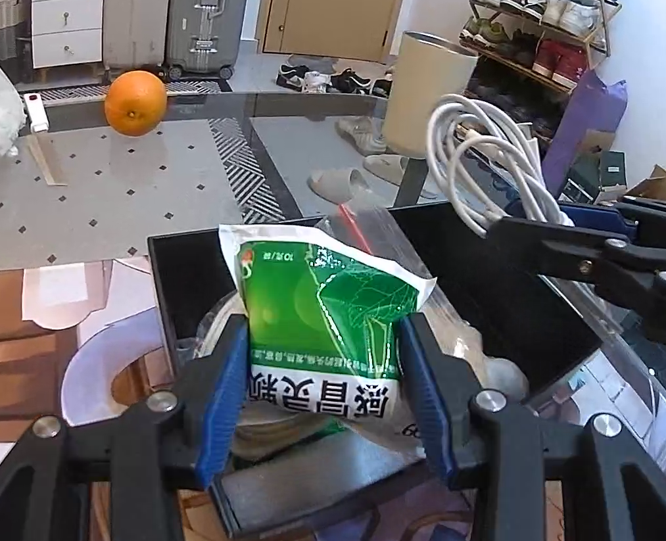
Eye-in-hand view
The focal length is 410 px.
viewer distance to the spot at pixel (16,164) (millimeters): 275
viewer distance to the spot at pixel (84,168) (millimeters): 295
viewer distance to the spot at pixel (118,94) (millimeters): 307
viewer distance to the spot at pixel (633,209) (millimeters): 145
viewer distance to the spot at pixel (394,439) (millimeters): 112
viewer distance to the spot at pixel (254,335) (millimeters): 114
